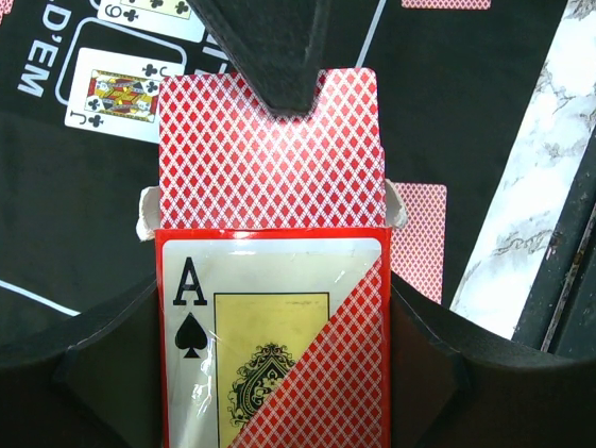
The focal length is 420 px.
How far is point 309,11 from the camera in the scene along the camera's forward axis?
0.100 meters

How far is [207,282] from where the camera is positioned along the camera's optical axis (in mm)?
112

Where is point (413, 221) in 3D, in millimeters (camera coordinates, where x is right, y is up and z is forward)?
(83, 2, 299)

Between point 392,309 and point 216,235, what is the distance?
0.050m

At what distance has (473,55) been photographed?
0.295 m

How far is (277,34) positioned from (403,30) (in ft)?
0.772

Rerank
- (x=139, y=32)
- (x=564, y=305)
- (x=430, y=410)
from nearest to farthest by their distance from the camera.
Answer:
(x=430, y=410), (x=564, y=305), (x=139, y=32)

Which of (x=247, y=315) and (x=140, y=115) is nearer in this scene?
(x=247, y=315)

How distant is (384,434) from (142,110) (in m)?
0.288

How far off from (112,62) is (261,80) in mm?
271

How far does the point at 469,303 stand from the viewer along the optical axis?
296mm

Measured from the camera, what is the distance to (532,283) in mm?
293

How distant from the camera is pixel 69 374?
68mm

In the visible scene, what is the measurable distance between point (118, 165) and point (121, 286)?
93 millimetres

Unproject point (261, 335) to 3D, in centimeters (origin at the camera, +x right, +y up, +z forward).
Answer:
(-1.0, -3.0, 11.2)

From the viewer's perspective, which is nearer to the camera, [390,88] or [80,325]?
[80,325]

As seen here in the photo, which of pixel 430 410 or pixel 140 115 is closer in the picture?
pixel 430 410

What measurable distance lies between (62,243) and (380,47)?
0.285 m

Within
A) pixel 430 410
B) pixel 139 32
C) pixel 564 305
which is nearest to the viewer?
pixel 430 410

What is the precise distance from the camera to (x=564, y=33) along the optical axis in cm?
29.0

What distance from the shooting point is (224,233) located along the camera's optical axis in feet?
0.368

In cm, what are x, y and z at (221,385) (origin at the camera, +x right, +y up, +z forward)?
(-2.1, -4.4, 11.3)

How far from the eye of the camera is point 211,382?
11.3 centimetres
